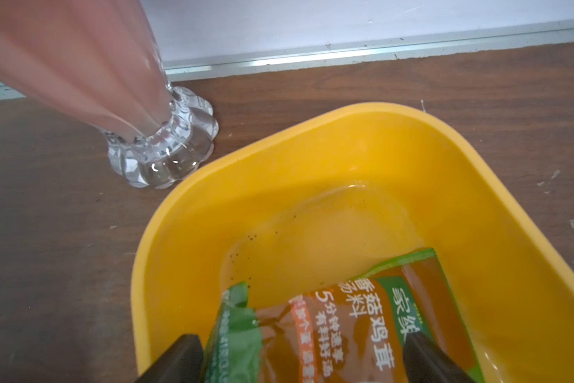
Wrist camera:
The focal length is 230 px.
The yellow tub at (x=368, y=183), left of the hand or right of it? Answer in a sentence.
To bring the tool in line with the yellow tub at (x=368, y=183), nudge it right.
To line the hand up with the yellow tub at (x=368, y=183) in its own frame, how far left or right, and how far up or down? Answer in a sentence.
The alignment correction needed for the yellow tub at (x=368, y=183) in gripper coordinates is 2.2 inches right and 0.9 inches up.
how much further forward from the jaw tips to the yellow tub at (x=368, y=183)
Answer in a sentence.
The forward offset of the yellow tub at (x=368, y=183) from the gripper's fingertips along the tool axis is 4.0 inches.
